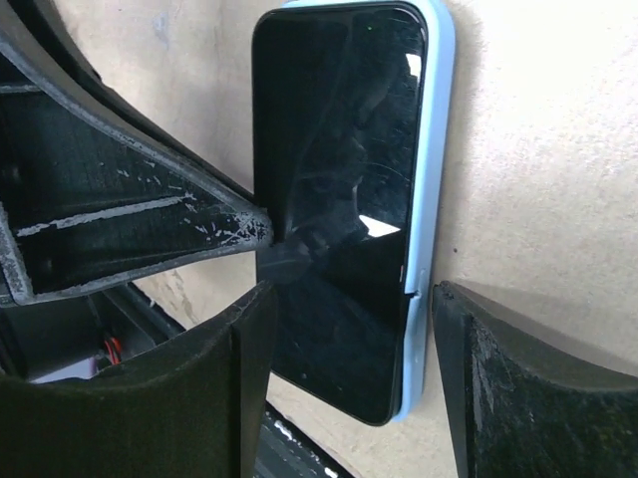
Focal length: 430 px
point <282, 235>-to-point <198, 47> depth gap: 4 centimetres
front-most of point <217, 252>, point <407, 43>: Point <407, 43>
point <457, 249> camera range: 14 centimetres
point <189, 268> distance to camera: 27 centimetres
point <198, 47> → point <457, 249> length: 15 centimetres
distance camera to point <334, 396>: 17 centimetres
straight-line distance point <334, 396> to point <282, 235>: 7 centimetres
